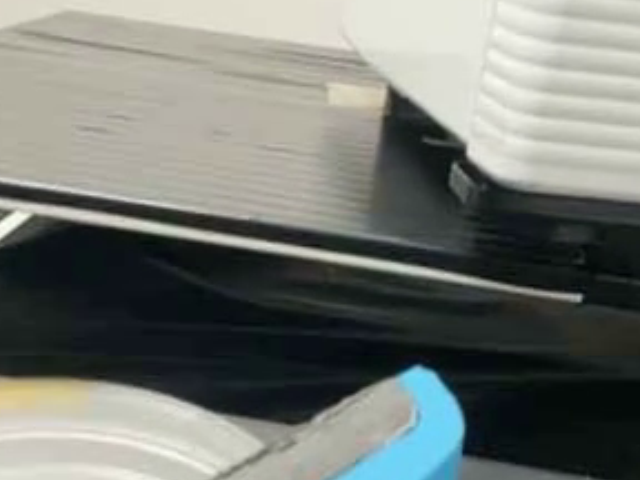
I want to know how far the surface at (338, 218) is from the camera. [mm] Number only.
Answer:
404
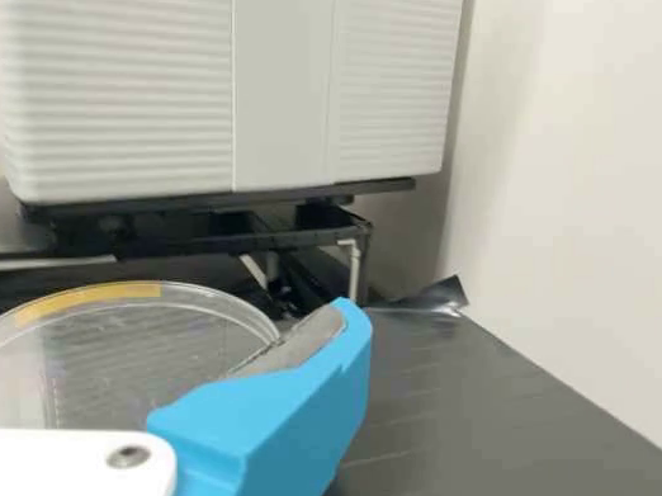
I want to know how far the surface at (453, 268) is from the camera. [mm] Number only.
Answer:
528
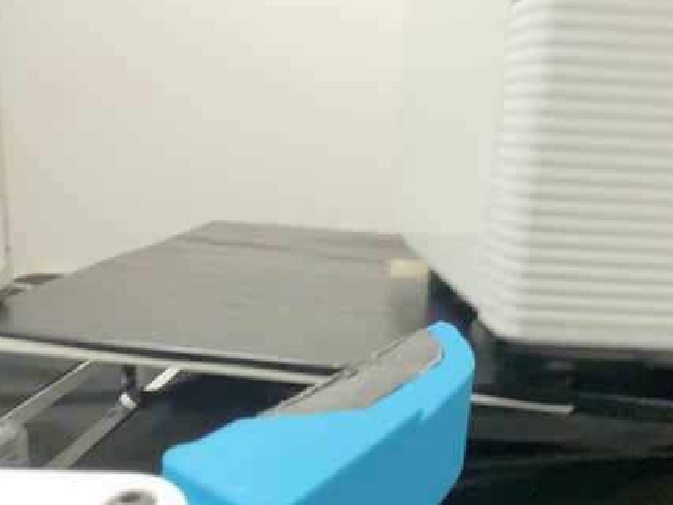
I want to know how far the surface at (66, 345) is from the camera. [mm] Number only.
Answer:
430
